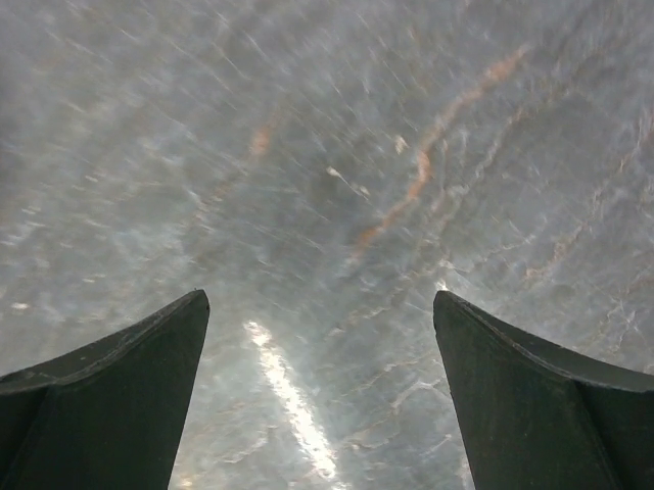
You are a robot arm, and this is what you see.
For this image, determine the depth of the spot at (x=612, y=68).
(A) 3.6 inches (B) 9.6 inches (C) 2.2 inches (D) 5.9 inches
B
Now find how far the spot at (x=347, y=211) is from the spot at (x=293, y=327).
(A) 5.6 inches (B) 9.2 inches (C) 15.1 inches (D) 3.5 inches
D
How far apart, point to point, are the spot at (x=269, y=365) and the spot at (x=190, y=450)?
(A) 3.5 inches (B) 1.9 inches
A
Depth to the spot at (x=190, y=450), please.
(A) 11.4 inches (B) 5.4 inches
A
what depth is the spot at (x=367, y=279) at
(A) 5.4 inches (B) 10.6 inches
B
Please tell me the depth of the spot at (x=293, y=327) as seen from the camera.
(A) 23.5 inches (B) 50.9 inches (C) 10.9 inches
C
In this picture, how far from the camera is the spot at (x=347, y=211)?
(A) 15.0 inches (B) 21.3 inches (C) 10.6 inches
C
Compute the depth of the spot at (x=36, y=180) in camera coordinates.
(A) 21.3 inches (B) 12.1 inches (C) 3.9 inches (D) 6.9 inches
B
